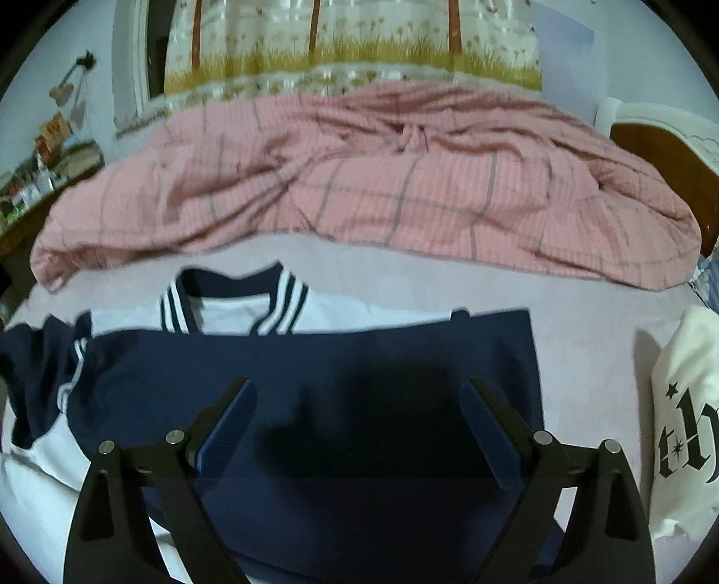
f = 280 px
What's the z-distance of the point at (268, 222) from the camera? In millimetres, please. 405
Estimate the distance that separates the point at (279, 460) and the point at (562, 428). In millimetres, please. 226
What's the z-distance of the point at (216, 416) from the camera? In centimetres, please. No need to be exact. 8
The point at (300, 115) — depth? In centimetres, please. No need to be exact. 44
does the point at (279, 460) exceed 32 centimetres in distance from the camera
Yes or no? No
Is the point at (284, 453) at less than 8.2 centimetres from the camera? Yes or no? No
